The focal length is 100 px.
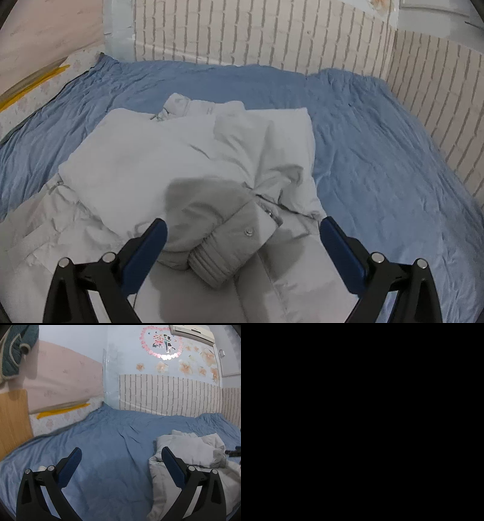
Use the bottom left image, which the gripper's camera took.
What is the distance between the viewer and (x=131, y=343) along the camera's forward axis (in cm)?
118.5

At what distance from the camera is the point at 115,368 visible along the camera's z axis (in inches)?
54.81

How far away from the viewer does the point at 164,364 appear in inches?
45.99

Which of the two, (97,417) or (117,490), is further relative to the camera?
(97,417)

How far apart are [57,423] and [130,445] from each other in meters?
0.621

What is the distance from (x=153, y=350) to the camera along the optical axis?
113.7 cm

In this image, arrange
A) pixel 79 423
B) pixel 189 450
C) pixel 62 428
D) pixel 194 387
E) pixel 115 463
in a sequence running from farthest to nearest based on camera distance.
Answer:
pixel 194 387, pixel 79 423, pixel 62 428, pixel 115 463, pixel 189 450

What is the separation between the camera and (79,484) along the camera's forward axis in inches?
11.43

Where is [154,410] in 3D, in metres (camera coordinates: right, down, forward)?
(0.522, -0.184, 1.428)

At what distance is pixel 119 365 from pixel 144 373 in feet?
1.384

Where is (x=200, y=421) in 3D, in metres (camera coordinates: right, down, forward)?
(1.107, -0.021, 1.019)

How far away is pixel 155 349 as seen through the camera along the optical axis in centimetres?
112.0

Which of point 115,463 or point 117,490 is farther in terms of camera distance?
point 115,463

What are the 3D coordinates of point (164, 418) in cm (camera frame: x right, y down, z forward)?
(57.7, -6.2, 119.6)

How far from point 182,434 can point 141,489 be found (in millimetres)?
496

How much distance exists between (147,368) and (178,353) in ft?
2.008

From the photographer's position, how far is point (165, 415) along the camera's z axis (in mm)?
1395

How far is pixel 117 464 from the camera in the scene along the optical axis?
0.436 metres

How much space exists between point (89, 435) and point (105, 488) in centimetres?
48.6

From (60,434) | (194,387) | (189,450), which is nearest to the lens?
(189,450)

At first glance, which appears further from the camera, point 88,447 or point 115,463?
point 88,447

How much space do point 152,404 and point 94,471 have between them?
129.0cm

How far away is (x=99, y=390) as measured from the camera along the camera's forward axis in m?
1.347
